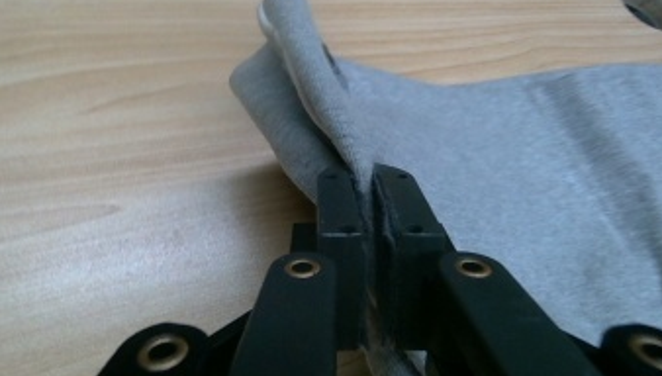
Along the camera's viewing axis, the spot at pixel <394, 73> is 8.9 inches out.
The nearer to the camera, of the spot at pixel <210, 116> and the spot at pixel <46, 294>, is the spot at pixel <46, 294>.
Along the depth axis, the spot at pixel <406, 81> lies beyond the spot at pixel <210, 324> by 2.7 inches.
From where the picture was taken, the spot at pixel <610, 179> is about 8.7 inches away.
